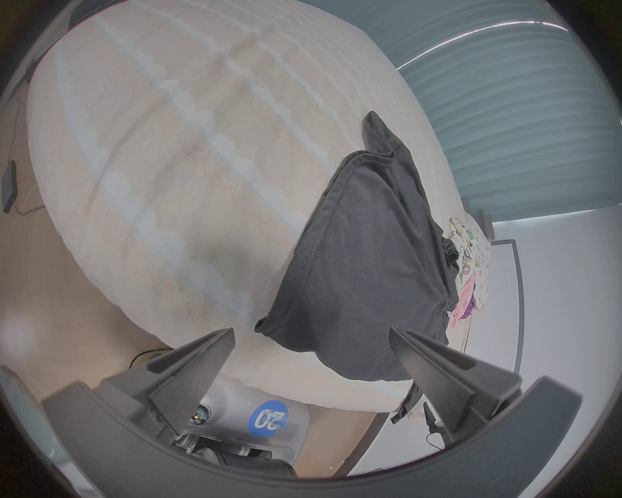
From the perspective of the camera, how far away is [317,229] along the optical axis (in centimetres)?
14.4

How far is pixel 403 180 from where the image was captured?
270 millimetres

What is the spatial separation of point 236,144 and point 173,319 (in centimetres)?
13.3

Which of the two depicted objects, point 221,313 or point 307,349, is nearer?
point 221,313

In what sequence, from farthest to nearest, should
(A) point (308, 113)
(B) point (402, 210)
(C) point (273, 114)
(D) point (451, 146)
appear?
(D) point (451, 146) > (B) point (402, 210) > (A) point (308, 113) > (C) point (273, 114)

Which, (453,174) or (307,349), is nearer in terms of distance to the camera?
(307,349)

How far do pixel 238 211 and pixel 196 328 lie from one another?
8.5cm

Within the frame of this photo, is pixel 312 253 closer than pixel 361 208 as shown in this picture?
Yes

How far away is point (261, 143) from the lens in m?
0.125

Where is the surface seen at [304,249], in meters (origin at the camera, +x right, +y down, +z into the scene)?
(-0.005, 0.001, 0.135)

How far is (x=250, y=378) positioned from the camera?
107 millimetres

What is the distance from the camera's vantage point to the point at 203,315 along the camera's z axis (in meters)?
0.093

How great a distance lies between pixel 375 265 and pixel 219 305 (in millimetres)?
165

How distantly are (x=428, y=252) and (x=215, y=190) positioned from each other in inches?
15.00

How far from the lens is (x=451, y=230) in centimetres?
52.8

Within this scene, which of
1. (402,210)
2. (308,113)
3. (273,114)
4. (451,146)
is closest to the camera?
(273,114)

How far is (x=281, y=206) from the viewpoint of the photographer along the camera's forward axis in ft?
0.437

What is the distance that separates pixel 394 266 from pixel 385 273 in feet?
0.091

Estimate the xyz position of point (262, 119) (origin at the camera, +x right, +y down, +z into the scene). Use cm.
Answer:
(-4.4, -11.8, 12.7)

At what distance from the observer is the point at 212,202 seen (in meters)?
0.102

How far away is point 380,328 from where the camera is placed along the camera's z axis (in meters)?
0.191

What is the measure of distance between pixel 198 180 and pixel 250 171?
0.040m

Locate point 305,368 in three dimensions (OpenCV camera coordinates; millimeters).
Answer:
(-4, 109, 134)
